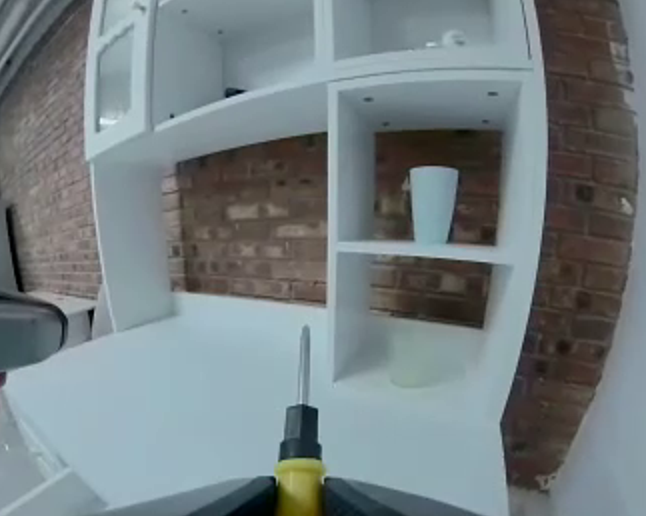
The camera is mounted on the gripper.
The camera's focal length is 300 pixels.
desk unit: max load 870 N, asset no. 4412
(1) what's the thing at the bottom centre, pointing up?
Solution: a screwdriver
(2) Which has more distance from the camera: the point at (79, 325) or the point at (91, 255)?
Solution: the point at (91, 255)
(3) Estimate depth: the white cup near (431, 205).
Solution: 50 cm
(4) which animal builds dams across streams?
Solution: the beaver
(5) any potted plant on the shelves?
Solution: No, there's no potted plant on the shelves.
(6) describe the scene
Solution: A white desk with a shelving hutch stands against a red-brown brick wall. A pale blue cup sits on a shelf to the right, with a faint translucent cup-like item below it. A screwdriver with a yellow and black handle points up from the bottom of the view.
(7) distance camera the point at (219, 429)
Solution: 37 cm
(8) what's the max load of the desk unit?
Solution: 870 N
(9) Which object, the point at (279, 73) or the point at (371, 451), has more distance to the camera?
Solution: the point at (279, 73)
